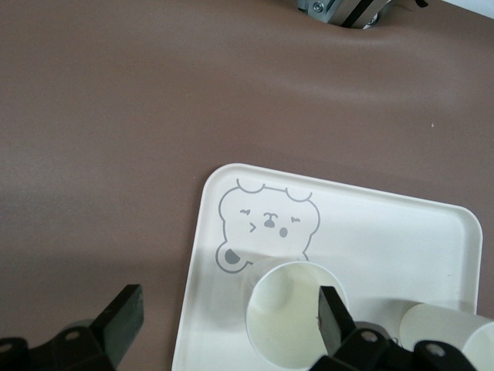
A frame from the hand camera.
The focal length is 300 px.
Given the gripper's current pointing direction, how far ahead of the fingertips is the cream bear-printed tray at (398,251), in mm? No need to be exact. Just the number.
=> 154
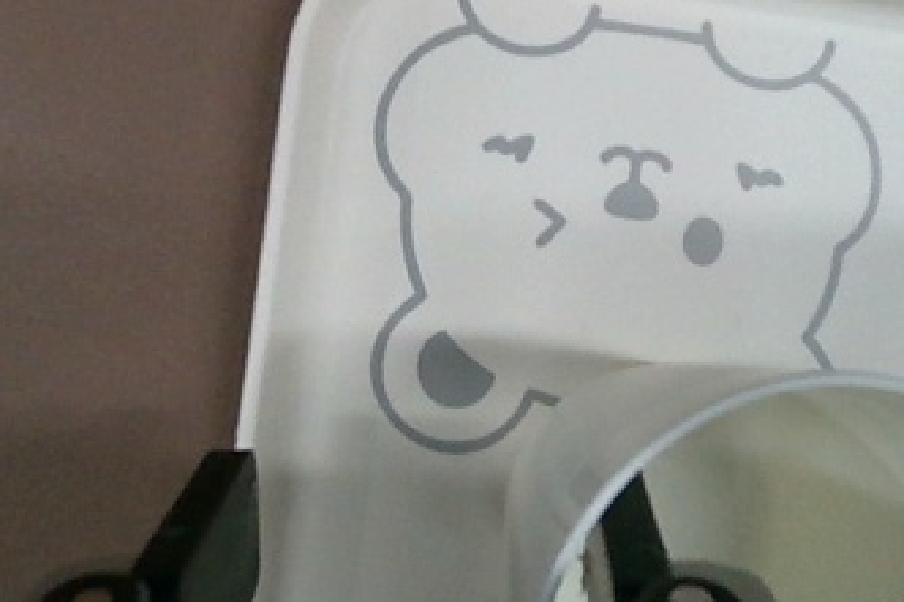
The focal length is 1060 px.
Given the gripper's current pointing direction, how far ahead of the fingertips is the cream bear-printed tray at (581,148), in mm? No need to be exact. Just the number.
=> 52
